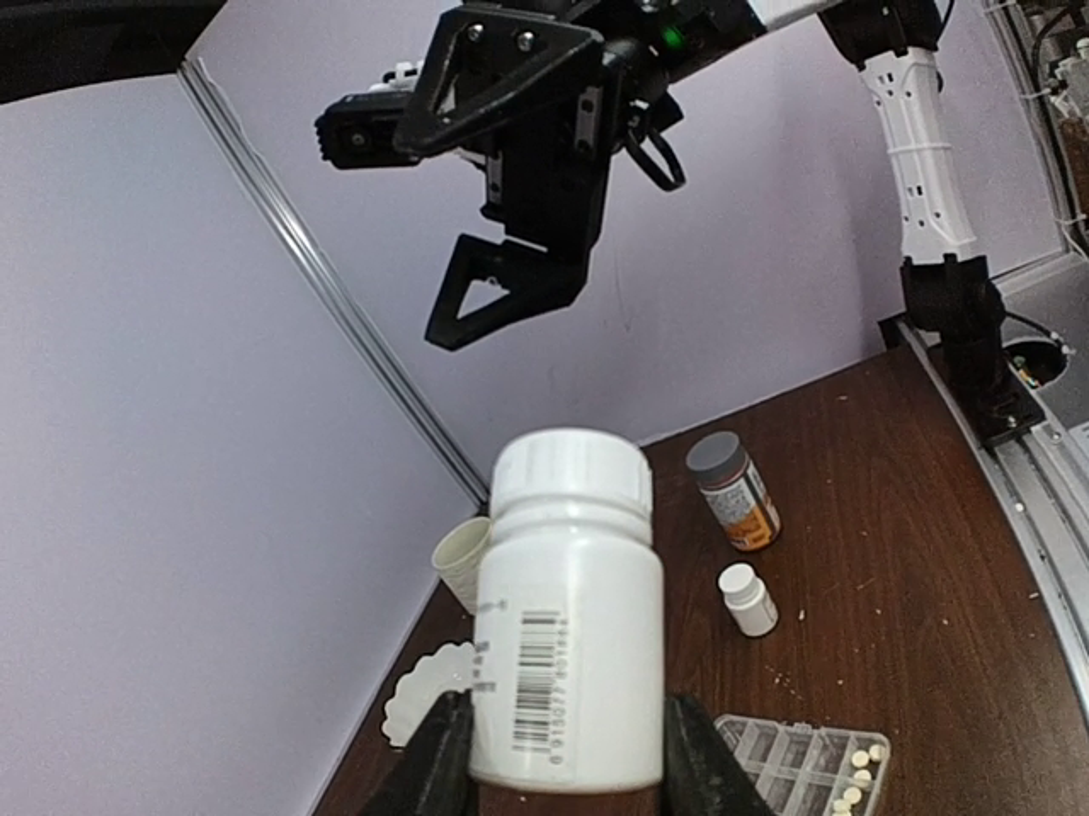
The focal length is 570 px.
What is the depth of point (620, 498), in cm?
9.4
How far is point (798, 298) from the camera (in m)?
0.70
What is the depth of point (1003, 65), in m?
0.46
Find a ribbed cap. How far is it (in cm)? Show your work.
Position in the image: (572, 463)
Opposite edges: (494, 473), (650, 473)
Apparent size = 650 - 494 = 156 px
Physical size ≈ 2.8 cm
Depth = focal length · physical size / apparent size = 570 · 2.8 / 156 = 10.2 cm
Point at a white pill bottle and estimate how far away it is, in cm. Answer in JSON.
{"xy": [569, 692], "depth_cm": 7.5}
